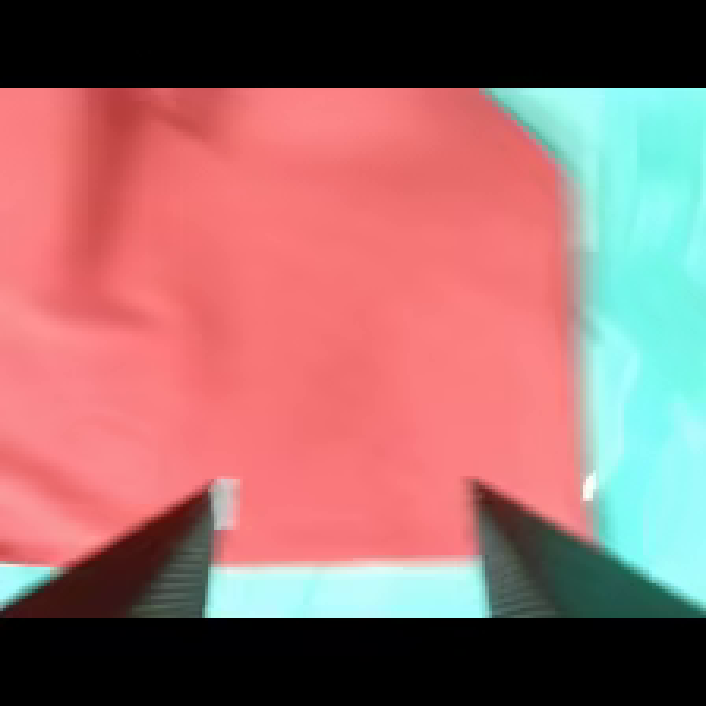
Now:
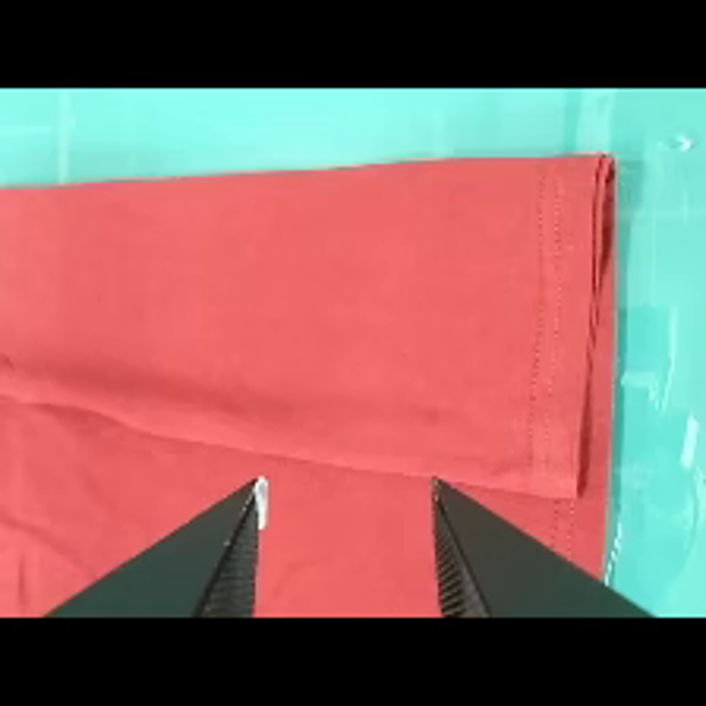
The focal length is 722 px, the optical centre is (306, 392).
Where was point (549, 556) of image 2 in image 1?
on the gripper
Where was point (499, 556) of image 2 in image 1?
on the gripper
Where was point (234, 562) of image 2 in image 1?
on the gripper
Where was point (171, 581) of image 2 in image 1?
on the gripper
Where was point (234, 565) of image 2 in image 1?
on the gripper
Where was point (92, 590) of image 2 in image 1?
on the gripper
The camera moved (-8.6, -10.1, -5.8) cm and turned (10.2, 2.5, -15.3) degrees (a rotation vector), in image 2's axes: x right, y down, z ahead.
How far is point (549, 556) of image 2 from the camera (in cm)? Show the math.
In image 1: it moves with the camera, so can't triangulate
Depth ≈ 12.6 cm
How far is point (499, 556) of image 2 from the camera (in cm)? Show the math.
In image 1: it moves with the camera, so can't triangulate
Depth ≈ 12.5 cm
